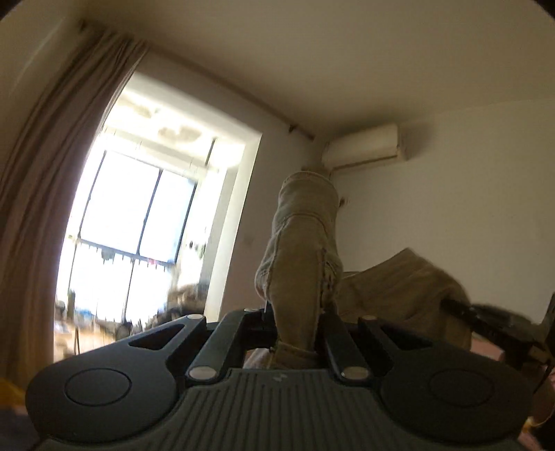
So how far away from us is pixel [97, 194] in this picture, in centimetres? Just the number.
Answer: 238.4
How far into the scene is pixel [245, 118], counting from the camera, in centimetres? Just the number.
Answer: 210.3
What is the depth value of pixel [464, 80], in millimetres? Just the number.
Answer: 1311
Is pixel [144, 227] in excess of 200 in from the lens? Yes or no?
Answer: no
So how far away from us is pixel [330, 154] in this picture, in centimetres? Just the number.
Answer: 253.2
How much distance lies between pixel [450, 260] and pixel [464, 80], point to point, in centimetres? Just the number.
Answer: 137.9
